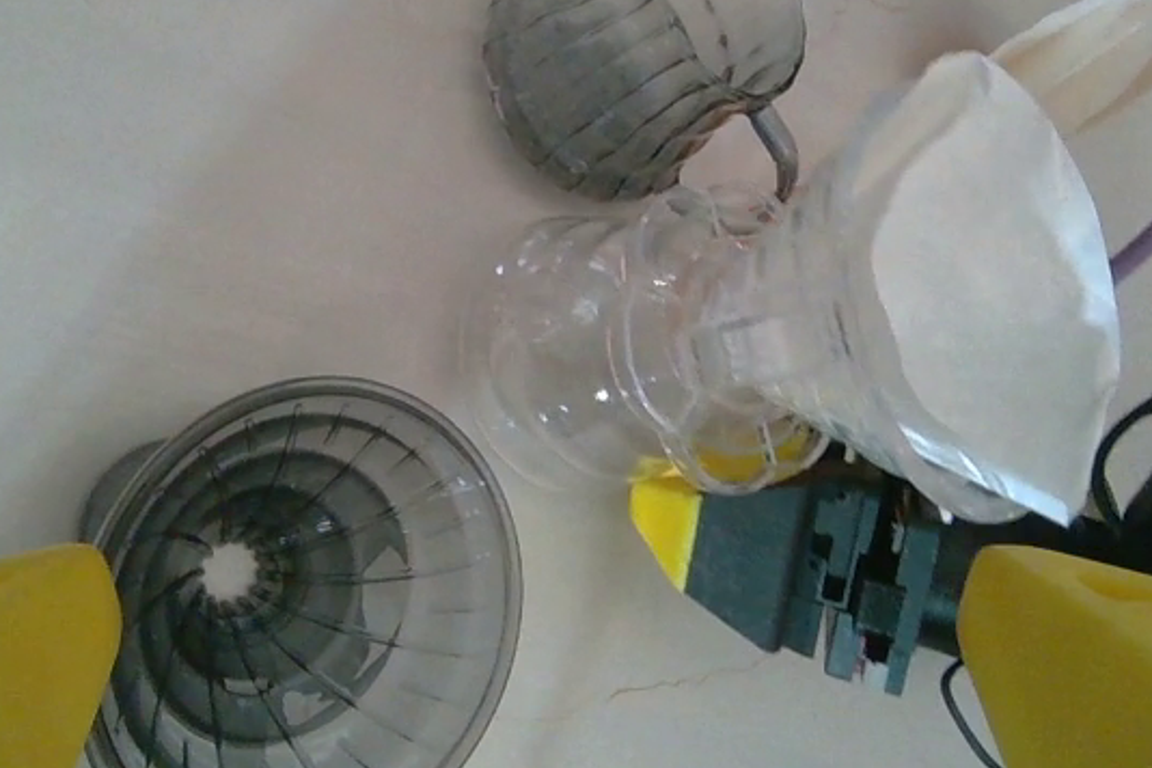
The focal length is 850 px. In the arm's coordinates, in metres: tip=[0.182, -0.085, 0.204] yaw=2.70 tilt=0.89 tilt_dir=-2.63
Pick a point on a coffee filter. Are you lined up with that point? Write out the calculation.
Coffee filter: at (980, 296)
Spot straight below the gripper: (190, 528)
Offset right in the image ≈ 0.121 m
Offset up in the image ≈ 0.048 m
Image right, in the arm's axes = (cos(yaw), sin(yaw)) = (cos(2.70), sin(2.70)) = (-0.904, 0.427)
Image up, in the arm's axes = (-sin(yaw), cos(yaw)) = (-0.427, -0.904)
Move = offset right × image right + offset up × image up = 0.121 × (-0.904, 0.427) + 0.048 × (-0.427, -0.904) = (-0.130, 0.008) m
New position = tip + move = (0.182, -0.085) + (-0.130, 0.008) = (0.052, -0.077) m
Distance to move = √((-0.130)² + 0.008²) = 0.130 m
Lined up (within 0.02 m)? 0.130 ≥ 0.02, so no
